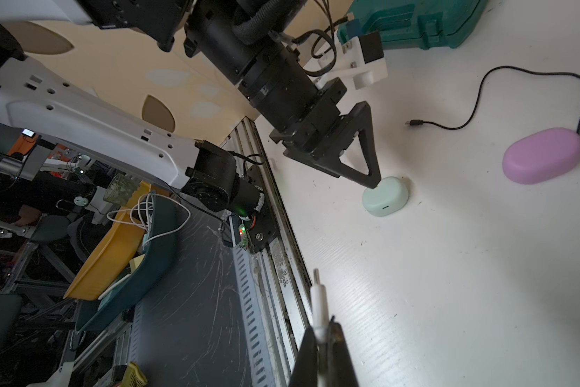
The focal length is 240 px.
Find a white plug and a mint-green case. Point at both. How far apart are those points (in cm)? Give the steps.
White plug: at (319, 299), depth: about 9.4 cm
Mint-green case: at (387, 196), depth: about 30.2 cm
Gap in the image plane: about 9.9 cm
Depth gap = 30.2 - 9.4 = 20.8 cm
Distance = sqrt(gap in the image plane^2 + depth gap^2) = sqrt(9.9^2 + 20.8^2) = 23.0 cm
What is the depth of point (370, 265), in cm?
30.0
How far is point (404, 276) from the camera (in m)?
0.273
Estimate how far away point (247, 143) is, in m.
0.602
